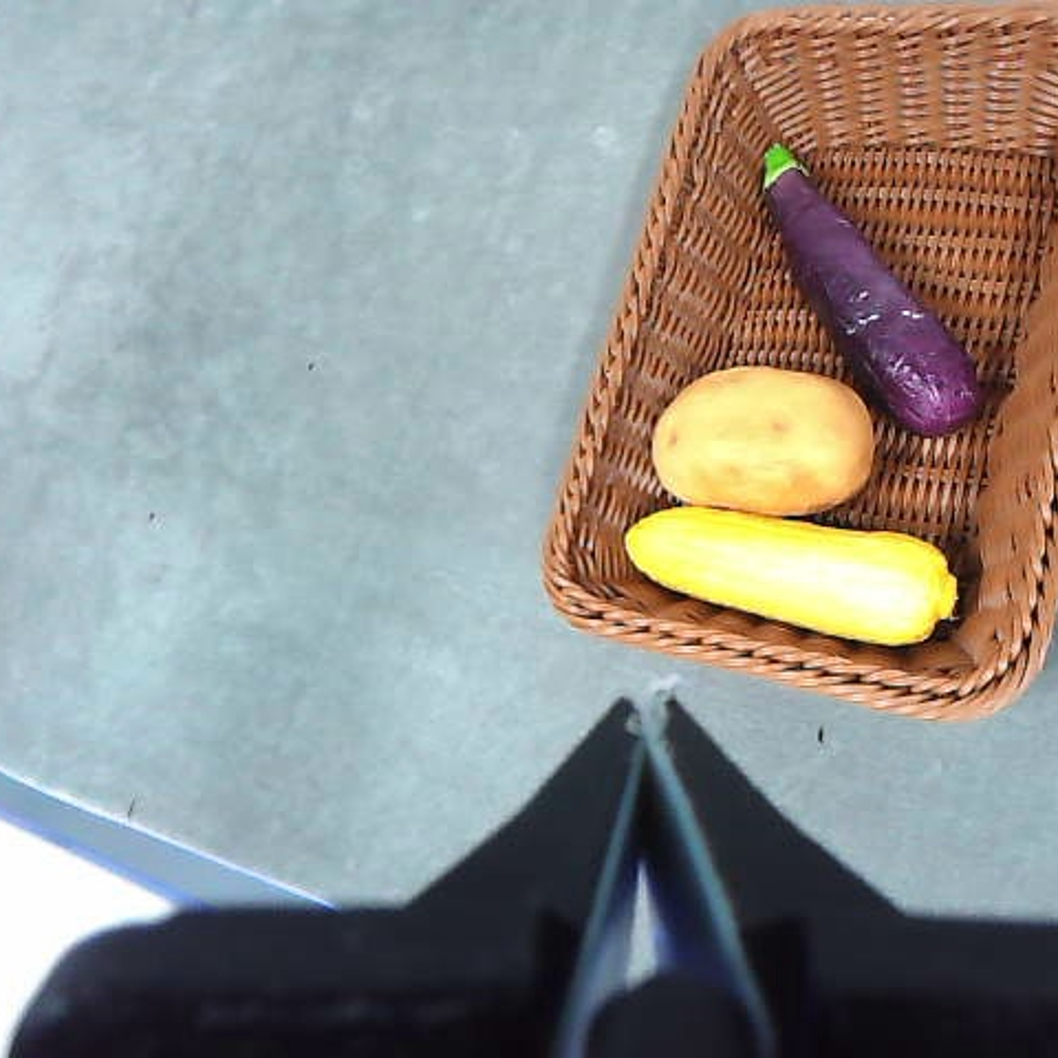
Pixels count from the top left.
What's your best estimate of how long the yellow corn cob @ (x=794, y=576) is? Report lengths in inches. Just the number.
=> 5.1
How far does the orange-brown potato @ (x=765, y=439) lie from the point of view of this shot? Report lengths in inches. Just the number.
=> 14.9
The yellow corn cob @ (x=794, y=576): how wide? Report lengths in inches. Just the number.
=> 1.6
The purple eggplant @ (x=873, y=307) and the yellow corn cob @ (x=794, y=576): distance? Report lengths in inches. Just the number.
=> 4.5
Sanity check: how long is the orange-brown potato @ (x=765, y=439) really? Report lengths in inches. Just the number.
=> 3.5
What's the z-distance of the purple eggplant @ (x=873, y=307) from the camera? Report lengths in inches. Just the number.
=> 15.8
